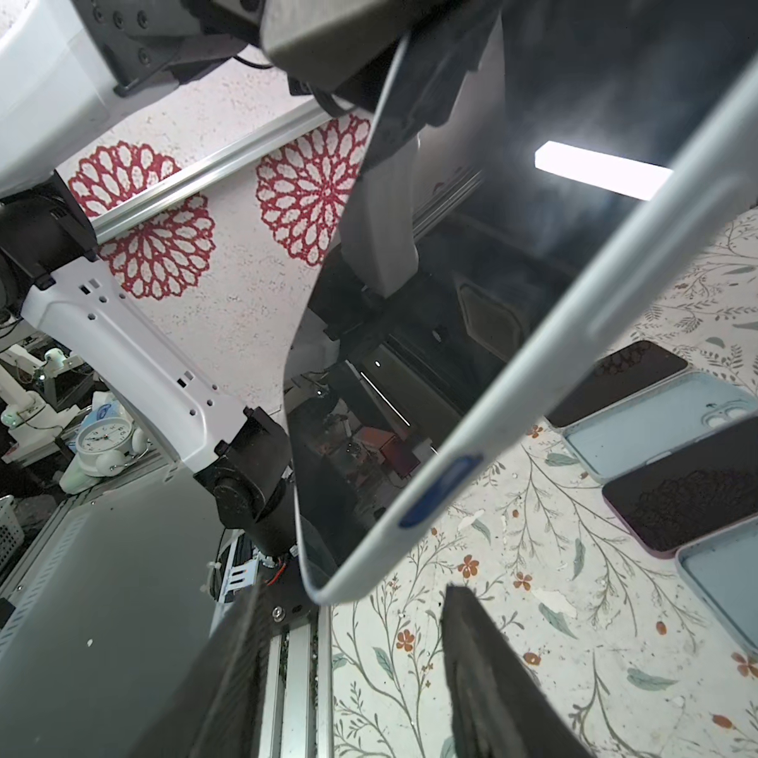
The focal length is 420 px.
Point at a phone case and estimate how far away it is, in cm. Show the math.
Position in the image: (683, 409)
Endpoints: (577, 458), (733, 385)
Apparent span = √((733 − 577)² + (458 − 385)²) = 172 px
Real span ≈ 15.6 cm
Depth = focal length × real span ÷ apparent span = 420 × 15.6 ÷ 172 = 38.1 cm
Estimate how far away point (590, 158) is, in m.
0.054
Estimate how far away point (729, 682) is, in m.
0.245
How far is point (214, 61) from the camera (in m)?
0.229
